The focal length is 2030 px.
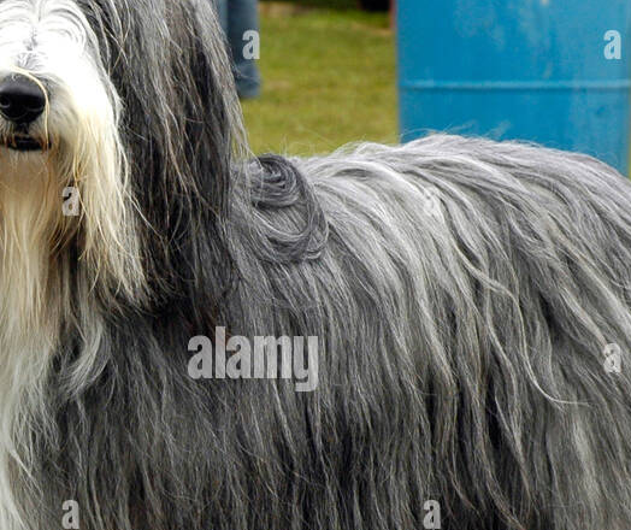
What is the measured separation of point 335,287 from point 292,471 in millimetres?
304

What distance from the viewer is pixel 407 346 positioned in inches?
130

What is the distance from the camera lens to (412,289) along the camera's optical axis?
3317 millimetres

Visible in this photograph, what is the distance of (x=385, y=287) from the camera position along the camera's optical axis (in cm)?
329

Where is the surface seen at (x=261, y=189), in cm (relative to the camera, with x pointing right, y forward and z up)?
(-9, 330, 12)

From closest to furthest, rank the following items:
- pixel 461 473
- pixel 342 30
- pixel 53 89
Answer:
pixel 53 89, pixel 461 473, pixel 342 30

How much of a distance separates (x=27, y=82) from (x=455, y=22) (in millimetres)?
6290

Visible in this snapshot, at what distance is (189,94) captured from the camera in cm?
300

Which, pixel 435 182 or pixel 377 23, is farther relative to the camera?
pixel 377 23

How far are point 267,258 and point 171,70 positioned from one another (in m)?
0.39

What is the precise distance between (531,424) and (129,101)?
36.2 inches

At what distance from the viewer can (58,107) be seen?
2746 millimetres

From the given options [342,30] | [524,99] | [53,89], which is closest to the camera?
[53,89]

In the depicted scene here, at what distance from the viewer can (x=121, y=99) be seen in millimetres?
2901

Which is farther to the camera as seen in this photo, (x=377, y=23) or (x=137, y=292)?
(x=377, y=23)

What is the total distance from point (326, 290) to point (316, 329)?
7 centimetres

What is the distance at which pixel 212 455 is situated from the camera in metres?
3.09

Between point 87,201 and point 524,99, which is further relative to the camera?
point 524,99

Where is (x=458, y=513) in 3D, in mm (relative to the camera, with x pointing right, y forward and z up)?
(238, 3359, -413)

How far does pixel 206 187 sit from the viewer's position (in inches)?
119

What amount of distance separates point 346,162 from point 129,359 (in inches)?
27.2

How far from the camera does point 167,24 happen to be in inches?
117

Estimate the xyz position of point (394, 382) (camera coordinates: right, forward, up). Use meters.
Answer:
(0.13, 3.27, -0.19)
